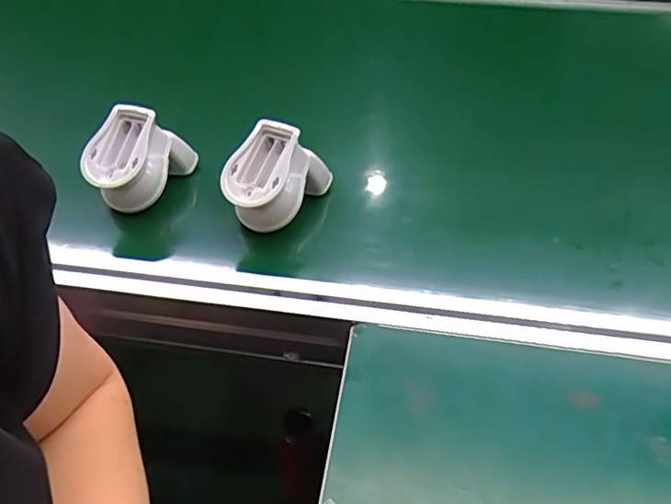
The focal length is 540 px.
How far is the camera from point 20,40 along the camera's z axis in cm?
124.2

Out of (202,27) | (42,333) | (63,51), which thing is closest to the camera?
(42,333)

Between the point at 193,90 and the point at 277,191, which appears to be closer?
the point at 277,191

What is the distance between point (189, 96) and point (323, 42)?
432 mm

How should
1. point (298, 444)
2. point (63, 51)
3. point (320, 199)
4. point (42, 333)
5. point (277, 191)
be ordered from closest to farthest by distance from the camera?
point (42, 333) → point (277, 191) → point (320, 199) → point (298, 444) → point (63, 51)

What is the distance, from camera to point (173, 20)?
3.696 ft

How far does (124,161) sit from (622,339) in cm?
45.8

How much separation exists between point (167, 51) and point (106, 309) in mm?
815

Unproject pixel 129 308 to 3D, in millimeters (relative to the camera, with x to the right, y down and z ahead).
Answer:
(-180, 49, 475)

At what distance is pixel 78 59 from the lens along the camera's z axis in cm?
121.7

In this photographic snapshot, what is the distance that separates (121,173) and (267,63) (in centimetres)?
54.8

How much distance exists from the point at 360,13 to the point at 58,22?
2.583ft

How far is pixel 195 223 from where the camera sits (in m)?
0.708

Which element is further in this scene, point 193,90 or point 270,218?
point 193,90

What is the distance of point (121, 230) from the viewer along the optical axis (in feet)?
1.824

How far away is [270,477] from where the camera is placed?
904 mm

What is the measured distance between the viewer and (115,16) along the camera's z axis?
1.193 meters

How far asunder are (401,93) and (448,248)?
40.7 centimetres

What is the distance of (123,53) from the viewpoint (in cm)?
118.7

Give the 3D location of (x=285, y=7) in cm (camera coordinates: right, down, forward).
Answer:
(-9.0, -43.9, 97.9)

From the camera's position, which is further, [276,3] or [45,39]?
[45,39]

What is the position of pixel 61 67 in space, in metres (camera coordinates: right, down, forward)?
(-0.618, -0.415, 1.226)

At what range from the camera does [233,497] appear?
2.986 ft
